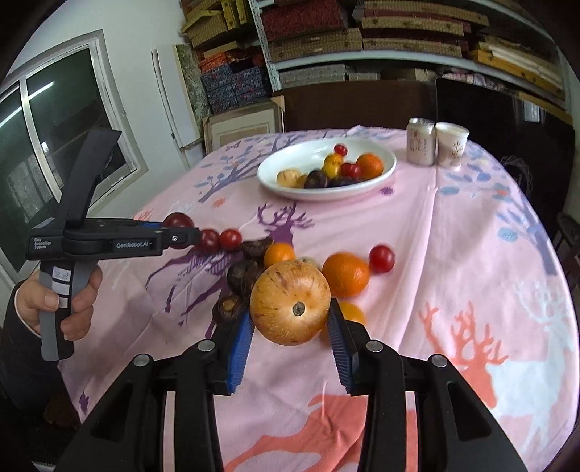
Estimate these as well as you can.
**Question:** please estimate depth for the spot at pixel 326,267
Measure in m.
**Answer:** About 0.205 meters from the camera.

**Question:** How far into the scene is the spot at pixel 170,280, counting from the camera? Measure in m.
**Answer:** It's 0.282 meters away.

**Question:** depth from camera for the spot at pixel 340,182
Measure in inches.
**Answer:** Estimated at 12.0 inches.

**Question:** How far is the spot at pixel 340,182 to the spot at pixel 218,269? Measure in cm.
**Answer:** I'd say 20.6 centimeters.

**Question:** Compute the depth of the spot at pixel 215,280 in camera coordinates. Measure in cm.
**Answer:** Approximately 26.6 centimeters.

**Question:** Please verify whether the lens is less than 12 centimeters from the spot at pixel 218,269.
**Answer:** No.

